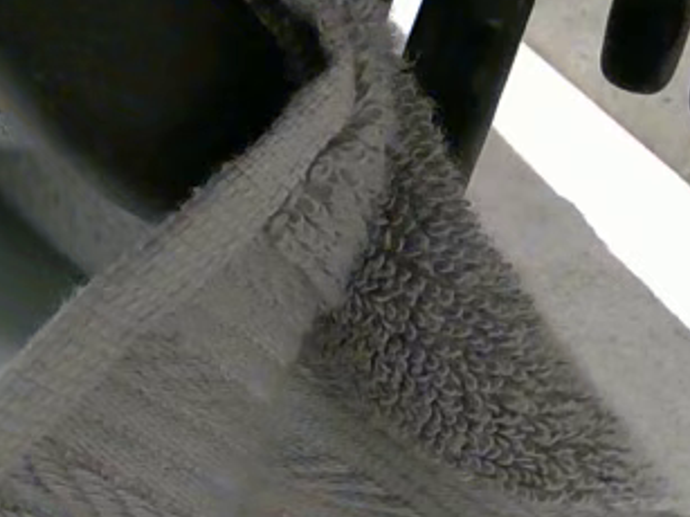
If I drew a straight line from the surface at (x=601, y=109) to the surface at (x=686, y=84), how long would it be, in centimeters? around 7.2 centimeters
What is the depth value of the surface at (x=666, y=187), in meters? around 0.648 meters
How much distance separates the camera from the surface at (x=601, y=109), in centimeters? around 72.8 centimeters
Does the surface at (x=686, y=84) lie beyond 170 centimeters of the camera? no
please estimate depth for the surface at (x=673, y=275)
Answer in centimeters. around 55.2 centimeters
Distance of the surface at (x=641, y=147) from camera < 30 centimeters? no
